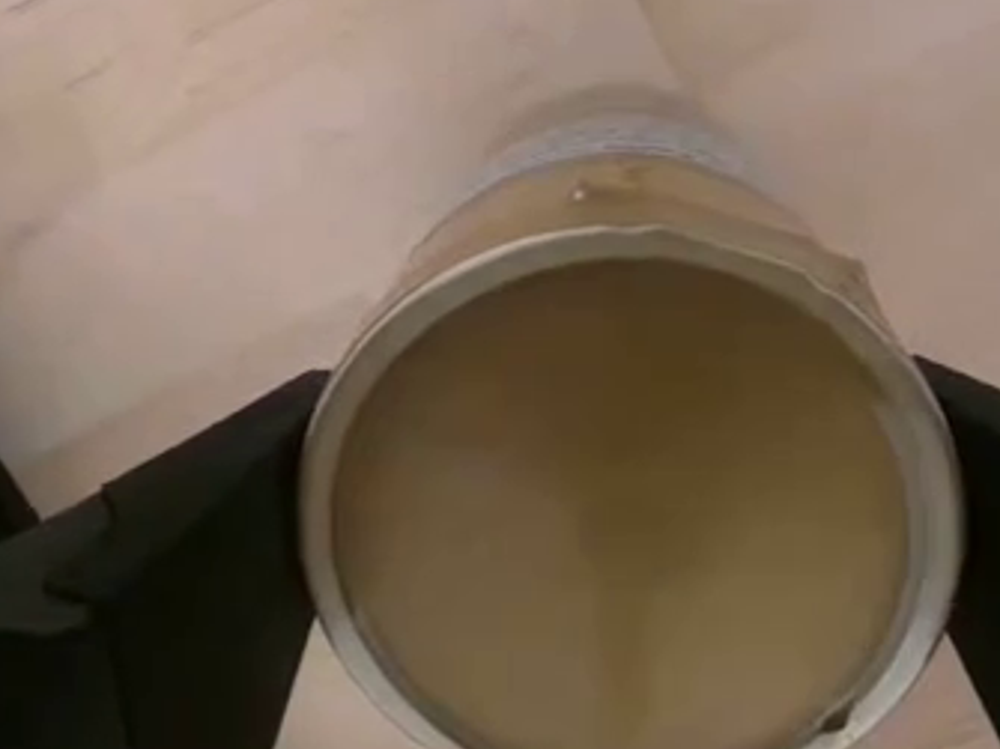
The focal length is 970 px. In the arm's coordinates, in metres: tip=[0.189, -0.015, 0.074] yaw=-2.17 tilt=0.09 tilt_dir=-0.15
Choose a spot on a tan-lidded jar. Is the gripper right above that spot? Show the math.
Tan-lidded jar: at (631, 472)
Going straight down, the gripper lands at: (605, 410)
Offset right in the image ≈ 0.001 m
Offset up in the image ≈ 0.003 m
Image right, in the arm's axes = (cos(yaw), sin(yaw)) = (cos(-2.17), sin(-2.17)) = (-0.564, -0.826)
Image up, in the arm's axes = (-sin(yaw), cos(yaw)) = (0.826, -0.564)
Move = offset right × image right + offset up × image up = 0.001 × (-0.564, -0.826) + 0.003 × (0.826, -0.564) = (0.002, -0.003) m
New position = tip + move = (0.189, -0.015) + (0.002, -0.003) = (0.191, -0.018) m
Distance to move = √(0.002² + (-0.003)²) = 0.004 m
Lined up (within 0.02 m)? 0.004 < 0.02, so yes
